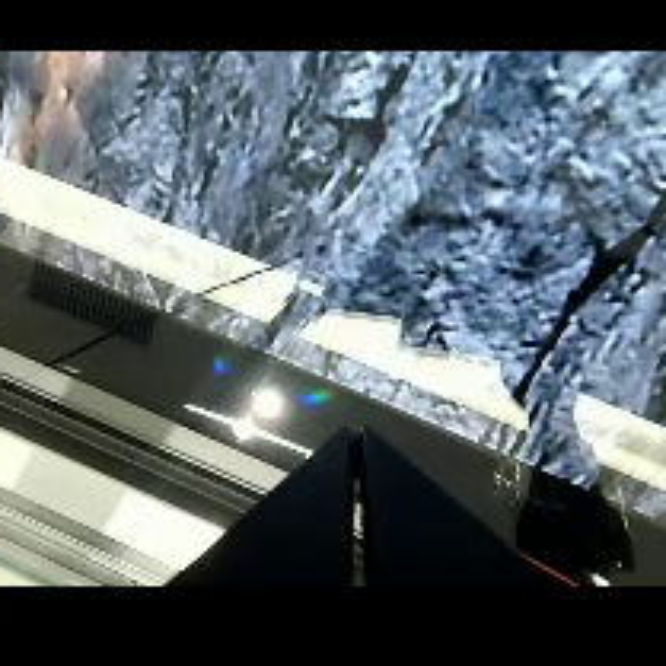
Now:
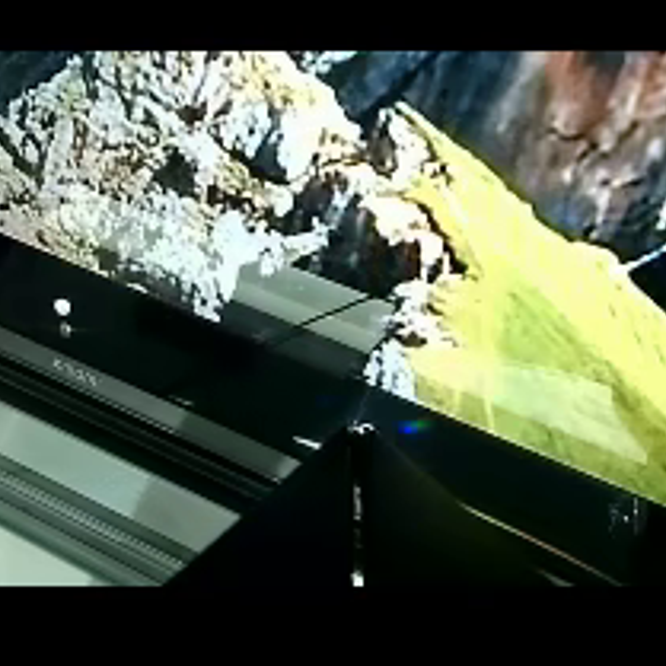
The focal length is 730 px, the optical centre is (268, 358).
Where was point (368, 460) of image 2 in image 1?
on the gripper
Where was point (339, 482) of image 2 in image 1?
on the gripper
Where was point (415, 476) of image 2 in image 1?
on the gripper
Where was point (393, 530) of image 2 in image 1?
on the gripper
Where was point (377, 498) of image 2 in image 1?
on the gripper
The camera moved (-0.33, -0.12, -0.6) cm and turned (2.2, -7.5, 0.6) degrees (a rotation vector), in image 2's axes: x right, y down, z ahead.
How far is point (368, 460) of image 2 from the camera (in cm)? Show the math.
In image 1: it moves with the camera, so can't triangulate
Depth ≈ 14.5 cm
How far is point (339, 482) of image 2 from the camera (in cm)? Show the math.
In image 1: it moves with the camera, so can't triangulate
Depth ≈ 13.2 cm
